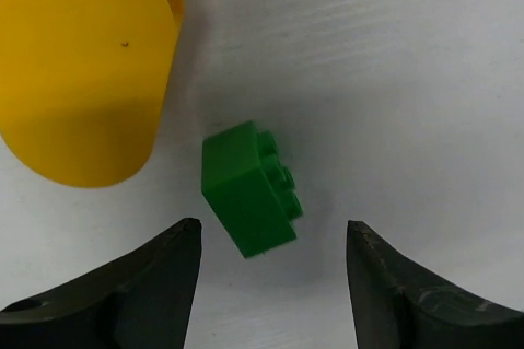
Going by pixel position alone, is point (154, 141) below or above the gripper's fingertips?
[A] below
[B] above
B

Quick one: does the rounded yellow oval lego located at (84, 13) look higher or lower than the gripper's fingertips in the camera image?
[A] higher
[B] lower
A

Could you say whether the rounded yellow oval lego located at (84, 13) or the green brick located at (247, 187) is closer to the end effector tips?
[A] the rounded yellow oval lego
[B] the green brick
B

